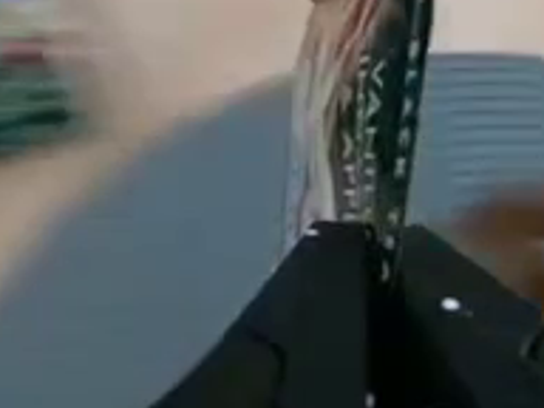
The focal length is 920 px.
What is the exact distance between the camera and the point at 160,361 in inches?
9.63

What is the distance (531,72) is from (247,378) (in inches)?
10.02

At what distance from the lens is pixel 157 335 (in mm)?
247

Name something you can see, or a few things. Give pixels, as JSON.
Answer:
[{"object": "cream sachet", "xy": [361, 83]}]

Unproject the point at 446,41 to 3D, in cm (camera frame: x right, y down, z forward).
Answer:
(5.8, -5.5, 30.3)

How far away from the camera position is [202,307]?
0.827ft

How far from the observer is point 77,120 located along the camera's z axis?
26.8 cm

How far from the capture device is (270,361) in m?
0.072

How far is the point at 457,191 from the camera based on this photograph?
27.9 cm

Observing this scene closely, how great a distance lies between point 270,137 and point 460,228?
0.062 meters

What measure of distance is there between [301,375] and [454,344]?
1.4 centimetres

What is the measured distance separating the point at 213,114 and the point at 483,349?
0.688ft

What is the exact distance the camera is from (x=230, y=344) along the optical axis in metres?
0.075

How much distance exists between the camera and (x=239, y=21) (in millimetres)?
292

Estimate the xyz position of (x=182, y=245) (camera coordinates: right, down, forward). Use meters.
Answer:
(-0.025, 0.011, 0.258)
